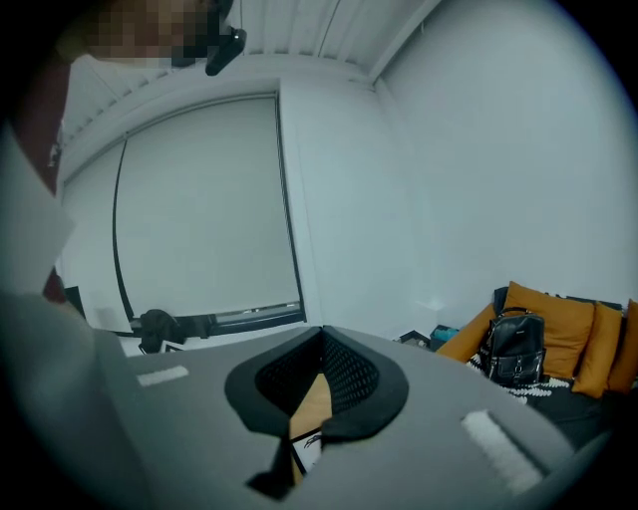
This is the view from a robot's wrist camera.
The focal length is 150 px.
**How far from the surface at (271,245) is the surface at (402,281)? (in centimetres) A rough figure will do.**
110 centimetres.

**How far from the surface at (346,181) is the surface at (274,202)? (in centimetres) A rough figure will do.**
56 centimetres.

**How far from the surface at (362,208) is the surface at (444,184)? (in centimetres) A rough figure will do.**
66 centimetres.

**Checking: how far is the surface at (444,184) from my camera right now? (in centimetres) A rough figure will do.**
87 centimetres.

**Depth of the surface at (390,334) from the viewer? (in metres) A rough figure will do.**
1.17 metres.

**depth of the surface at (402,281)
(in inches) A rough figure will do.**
46 inches.

